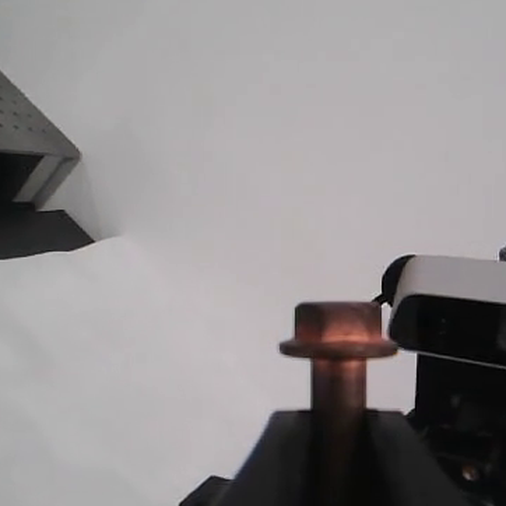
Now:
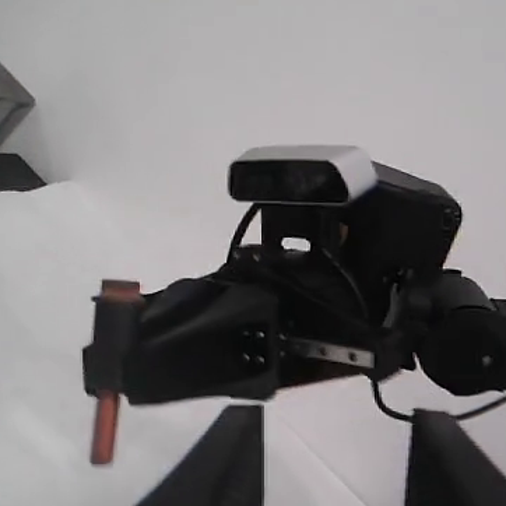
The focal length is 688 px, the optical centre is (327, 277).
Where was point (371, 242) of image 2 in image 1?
moved
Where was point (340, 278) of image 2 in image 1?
moved
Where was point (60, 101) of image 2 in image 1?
[106, 154]
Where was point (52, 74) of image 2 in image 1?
[97, 126]
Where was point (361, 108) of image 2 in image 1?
[429, 147]
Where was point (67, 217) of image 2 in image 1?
[115, 276]
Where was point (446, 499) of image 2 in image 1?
on the gripper
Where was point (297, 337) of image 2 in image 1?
moved
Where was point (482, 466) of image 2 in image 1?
on the gripper
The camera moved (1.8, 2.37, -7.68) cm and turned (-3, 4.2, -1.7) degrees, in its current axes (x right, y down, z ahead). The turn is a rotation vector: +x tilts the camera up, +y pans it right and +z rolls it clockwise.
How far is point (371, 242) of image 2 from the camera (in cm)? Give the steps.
In image 1: it moved, so can't triangulate
Depth ~ 31.7 cm
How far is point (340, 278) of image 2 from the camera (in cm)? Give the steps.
In image 1: it moved, so can't triangulate
Depth ~ 30.1 cm
